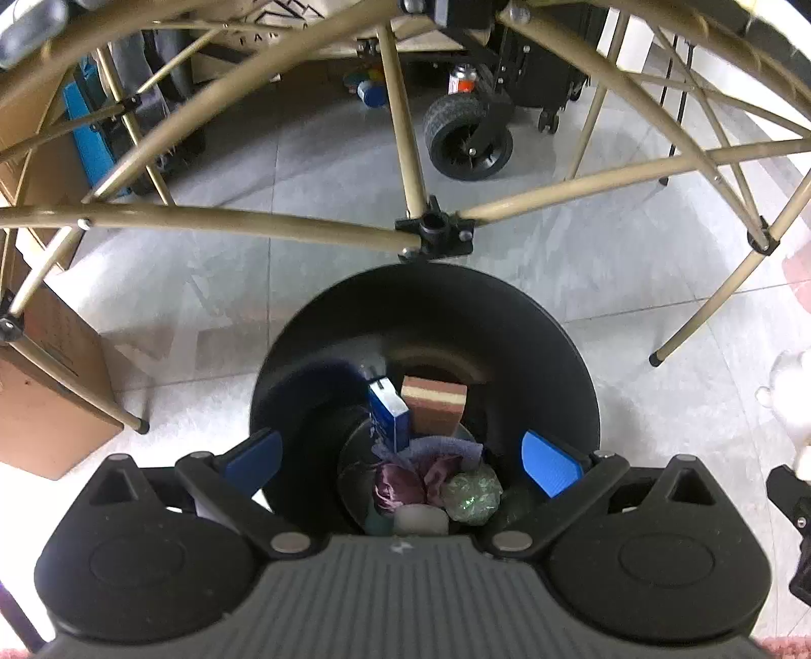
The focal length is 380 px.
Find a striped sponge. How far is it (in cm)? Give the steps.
Position in the image: (435, 402)
Opposite edges: (405, 404), (462, 413)
Size in pixels = √((462 - 405)² + (413 - 404)²) = 58 px
Actual size ≈ 6.2 cm
Distance = focal length · actual size / size in pixels = 380 · 6.2 / 58 = 40.6 cm
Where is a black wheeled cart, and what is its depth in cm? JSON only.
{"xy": [468, 136], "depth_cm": 63.5}
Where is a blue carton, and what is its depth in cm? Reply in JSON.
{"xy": [389, 415], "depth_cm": 38.5}
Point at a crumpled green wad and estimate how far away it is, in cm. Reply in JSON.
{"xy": [474, 491], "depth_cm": 36.1}
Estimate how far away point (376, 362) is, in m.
0.389
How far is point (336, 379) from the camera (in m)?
0.344
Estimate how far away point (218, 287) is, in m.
0.588
